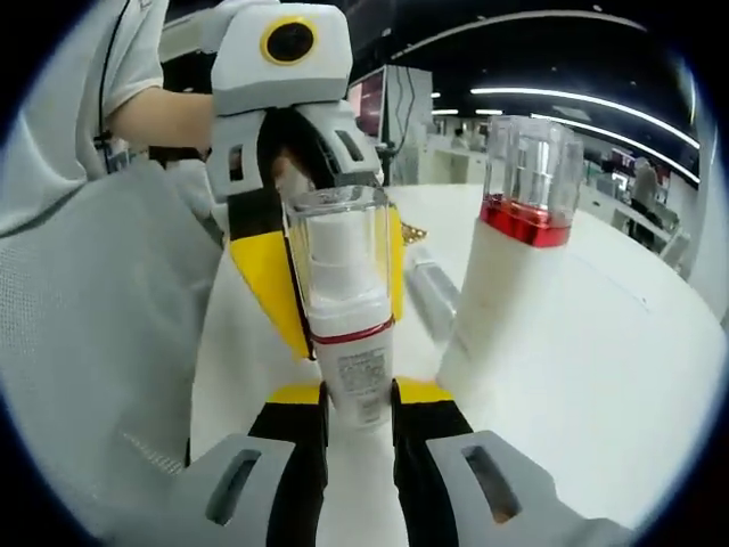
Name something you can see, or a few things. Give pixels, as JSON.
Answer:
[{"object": "white shirt", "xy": [68, 125]}]

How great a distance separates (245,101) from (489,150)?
12.5 centimetres

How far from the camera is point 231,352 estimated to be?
0.184 meters

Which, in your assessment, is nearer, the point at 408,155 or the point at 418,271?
the point at 418,271

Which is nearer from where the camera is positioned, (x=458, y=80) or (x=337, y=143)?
(x=337, y=143)

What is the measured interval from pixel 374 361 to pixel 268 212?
0.068m

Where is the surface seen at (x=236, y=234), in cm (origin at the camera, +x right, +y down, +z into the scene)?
(-4.5, -1.5, 7.9)

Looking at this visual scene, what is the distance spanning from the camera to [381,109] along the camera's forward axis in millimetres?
560

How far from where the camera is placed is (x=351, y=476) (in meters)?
0.102

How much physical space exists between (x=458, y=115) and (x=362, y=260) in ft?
18.800

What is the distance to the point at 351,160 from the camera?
0.110 metres

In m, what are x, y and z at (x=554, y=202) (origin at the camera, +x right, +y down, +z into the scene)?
(0.076, -0.028, 0.069)

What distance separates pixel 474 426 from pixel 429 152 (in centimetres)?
374.6

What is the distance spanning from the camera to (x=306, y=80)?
0.305 feet

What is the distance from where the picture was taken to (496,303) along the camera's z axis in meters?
0.093

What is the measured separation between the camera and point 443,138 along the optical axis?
3242mm

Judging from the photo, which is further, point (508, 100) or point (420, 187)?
point (508, 100)

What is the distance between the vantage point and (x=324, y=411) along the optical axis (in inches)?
3.20
